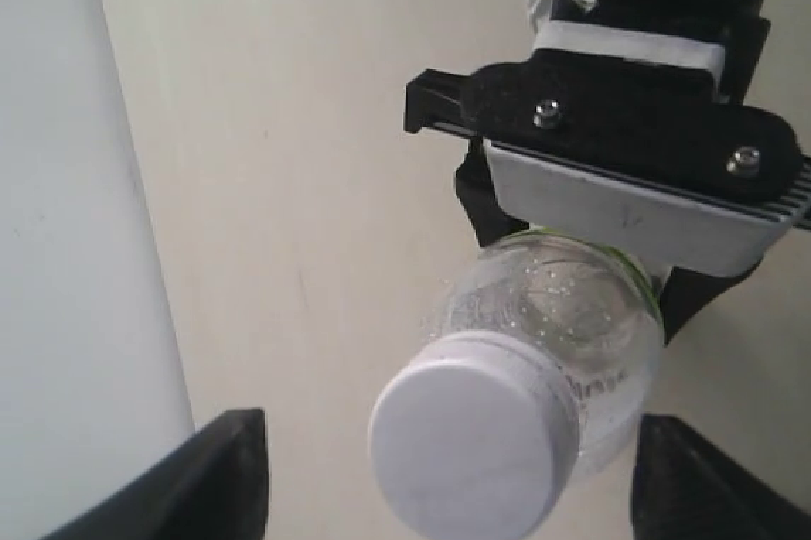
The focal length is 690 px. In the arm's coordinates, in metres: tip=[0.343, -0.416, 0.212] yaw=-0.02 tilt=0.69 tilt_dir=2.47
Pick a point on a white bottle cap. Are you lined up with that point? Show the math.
White bottle cap: pixel (473, 440)
Spot straight below the gripper: (491, 452)
Gap right in the picture ≈ -0.003 m
Gap up in the picture ≈ 0.002 m
Picture right, in the arm's axes = (cos(yaw), sin(yaw)) = (cos(-0.02), sin(-0.02)) = (1.000, -0.020)
Picture up, in the arm's axes = (-sin(yaw), cos(yaw)) = (0.020, 1.000)
Move = gap right * picture right + gap up * picture up = -0.003 * (1.000, -0.020) + 0.002 * (0.020, 1.000) = (-0.003, 0.002) m
Goal = tip + move = (0.343, -0.416) + (-0.003, 0.002) = (0.340, -0.414) m
Length of the move = sqrt((-0.003)^2 + 0.002^2) = 0.004 m
Lined up (within 0.02 m)? 0.004 < 0.02, so yes
